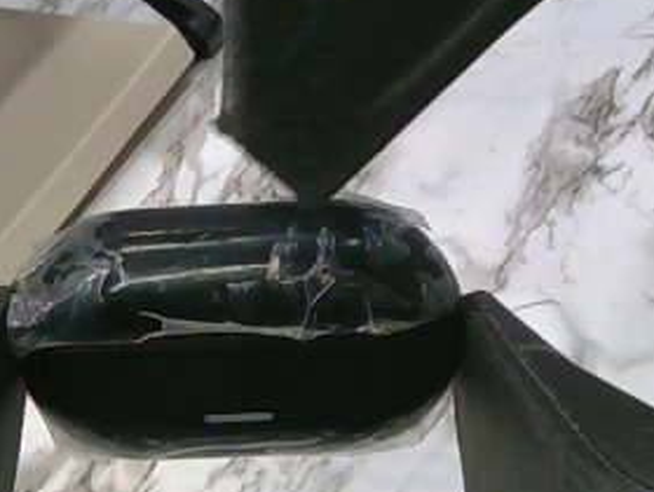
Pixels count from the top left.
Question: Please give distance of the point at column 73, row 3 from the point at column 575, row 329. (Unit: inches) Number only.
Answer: 17.0

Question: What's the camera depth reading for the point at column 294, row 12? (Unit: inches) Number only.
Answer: 3.4

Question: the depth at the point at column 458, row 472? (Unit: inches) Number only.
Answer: 13.1

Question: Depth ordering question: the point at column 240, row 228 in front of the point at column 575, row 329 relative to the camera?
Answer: Yes

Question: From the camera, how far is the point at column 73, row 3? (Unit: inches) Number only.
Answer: 24.6

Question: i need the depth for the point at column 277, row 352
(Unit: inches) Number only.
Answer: 5.0

